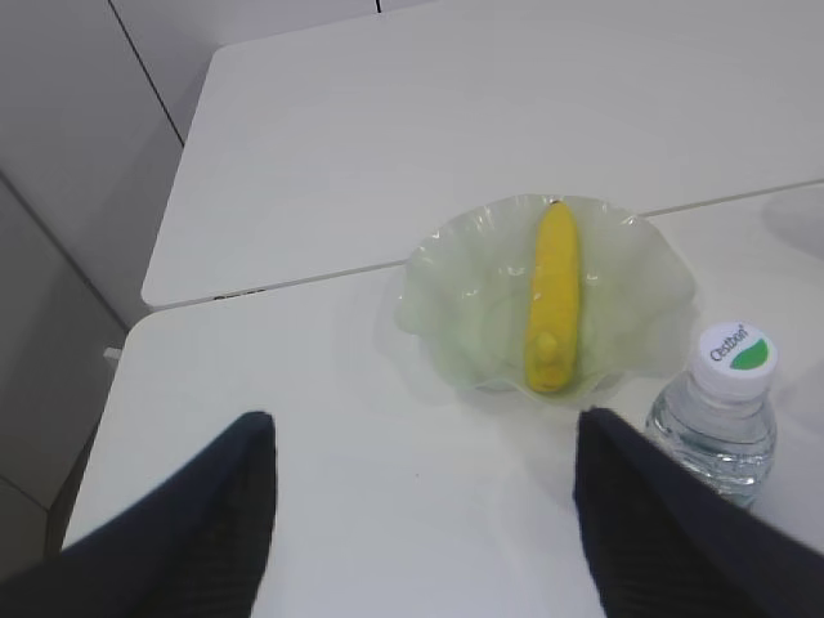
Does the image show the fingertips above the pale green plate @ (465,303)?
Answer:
No.
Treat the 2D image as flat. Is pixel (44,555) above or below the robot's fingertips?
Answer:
Below.
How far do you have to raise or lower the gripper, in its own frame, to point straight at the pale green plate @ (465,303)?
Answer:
5.1 inches down.
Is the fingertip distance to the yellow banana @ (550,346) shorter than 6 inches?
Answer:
No.
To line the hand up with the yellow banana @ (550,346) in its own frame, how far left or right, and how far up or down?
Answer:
3.2 inches right, then 3.9 inches down.
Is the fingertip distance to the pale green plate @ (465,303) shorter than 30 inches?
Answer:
Yes.
